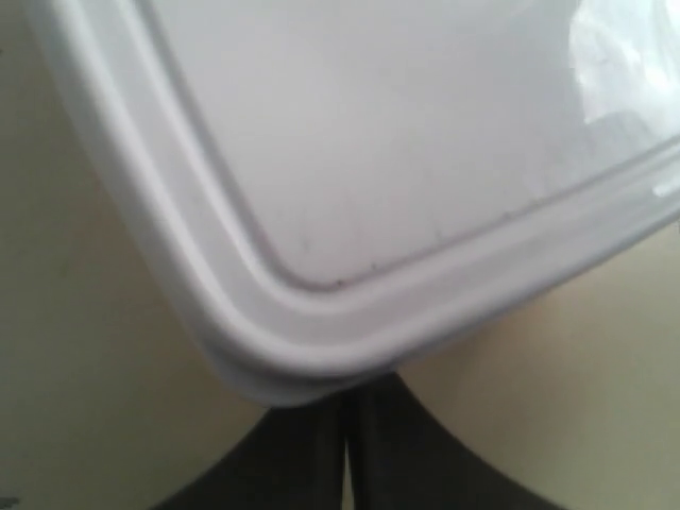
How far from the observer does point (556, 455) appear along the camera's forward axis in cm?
17.1

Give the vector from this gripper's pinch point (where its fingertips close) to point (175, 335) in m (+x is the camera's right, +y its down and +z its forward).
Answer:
(-0.044, -0.005, 0.016)

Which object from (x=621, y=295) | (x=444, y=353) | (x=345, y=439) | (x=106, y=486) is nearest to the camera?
(x=345, y=439)

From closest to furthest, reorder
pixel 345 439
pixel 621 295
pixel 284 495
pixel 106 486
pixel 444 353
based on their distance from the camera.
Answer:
1. pixel 284 495
2. pixel 345 439
3. pixel 106 486
4. pixel 444 353
5. pixel 621 295

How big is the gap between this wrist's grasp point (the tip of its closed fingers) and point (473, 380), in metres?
0.061

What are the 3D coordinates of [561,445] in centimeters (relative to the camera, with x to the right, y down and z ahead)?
(7.3, 7.0, 17.2)

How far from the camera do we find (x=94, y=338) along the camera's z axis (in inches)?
5.11

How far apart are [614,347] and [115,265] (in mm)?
164

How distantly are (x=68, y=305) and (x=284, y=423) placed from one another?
7.7cm

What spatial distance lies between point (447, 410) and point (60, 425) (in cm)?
10.5

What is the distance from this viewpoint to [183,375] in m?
0.135

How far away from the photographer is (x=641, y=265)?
0.628ft

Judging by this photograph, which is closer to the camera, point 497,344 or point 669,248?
point 497,344

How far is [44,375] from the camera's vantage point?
0.125 m

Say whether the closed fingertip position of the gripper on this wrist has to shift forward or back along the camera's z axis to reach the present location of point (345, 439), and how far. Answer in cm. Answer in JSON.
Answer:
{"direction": "back", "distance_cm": 1.8}

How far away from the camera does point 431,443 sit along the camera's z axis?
0.241ft

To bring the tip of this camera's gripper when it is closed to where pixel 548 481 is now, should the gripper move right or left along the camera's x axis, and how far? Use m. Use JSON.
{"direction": "right", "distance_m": 0.065}

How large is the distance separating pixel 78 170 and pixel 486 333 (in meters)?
0.127

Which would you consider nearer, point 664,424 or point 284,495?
point 284,495

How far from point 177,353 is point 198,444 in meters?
0.024

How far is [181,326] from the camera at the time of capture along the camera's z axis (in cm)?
13.7

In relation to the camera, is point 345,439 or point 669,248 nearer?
point 345,439

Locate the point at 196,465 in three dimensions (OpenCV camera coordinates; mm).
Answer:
(-36, 59, 134)

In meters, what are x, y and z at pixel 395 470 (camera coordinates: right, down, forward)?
(0.007, 0.030, 0.066)

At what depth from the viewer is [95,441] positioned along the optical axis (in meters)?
0.127

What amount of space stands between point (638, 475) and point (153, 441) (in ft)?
0.524

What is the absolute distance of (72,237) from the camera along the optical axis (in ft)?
0.429
